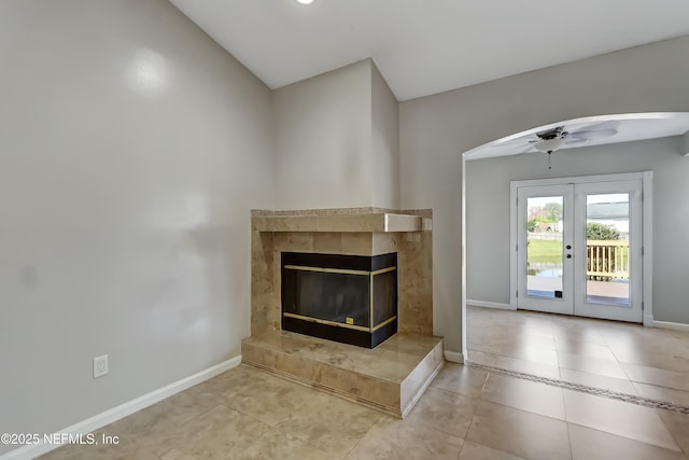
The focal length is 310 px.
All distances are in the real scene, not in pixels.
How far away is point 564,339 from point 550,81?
9.80 feet

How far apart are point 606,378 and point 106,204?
432cm

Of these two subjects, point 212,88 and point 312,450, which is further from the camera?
point 212,88

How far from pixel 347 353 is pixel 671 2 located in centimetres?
344

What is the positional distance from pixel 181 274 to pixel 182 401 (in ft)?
3.26

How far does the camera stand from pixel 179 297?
2.56 meters

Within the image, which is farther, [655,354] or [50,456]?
[655,354]

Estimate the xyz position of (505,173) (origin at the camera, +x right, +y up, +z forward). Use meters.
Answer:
(2.75, 0.96, 5.21)

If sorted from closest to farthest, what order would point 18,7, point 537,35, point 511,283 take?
point 18,7, point 537,35, point 511,283

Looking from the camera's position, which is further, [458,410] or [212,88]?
[212,88]

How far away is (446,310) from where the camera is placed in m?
3.12

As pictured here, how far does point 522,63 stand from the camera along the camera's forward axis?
2662 mm

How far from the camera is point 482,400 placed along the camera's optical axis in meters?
2.39

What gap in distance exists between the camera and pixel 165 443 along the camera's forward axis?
1906 millimetres

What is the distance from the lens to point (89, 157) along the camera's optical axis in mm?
2059

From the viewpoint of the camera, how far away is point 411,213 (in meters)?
3.28

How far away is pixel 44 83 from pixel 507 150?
17.3 ft

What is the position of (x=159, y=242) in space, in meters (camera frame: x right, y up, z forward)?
(-1.47, -0.10, 2.43)

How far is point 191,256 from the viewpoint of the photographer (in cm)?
265

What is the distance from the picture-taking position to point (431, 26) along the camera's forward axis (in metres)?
2.43

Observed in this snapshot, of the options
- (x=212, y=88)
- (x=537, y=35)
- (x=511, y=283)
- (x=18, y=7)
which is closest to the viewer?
(x=18, y=7)

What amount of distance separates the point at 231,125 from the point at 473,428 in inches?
127

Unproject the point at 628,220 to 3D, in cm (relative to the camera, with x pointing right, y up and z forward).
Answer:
(413, 14, 445)
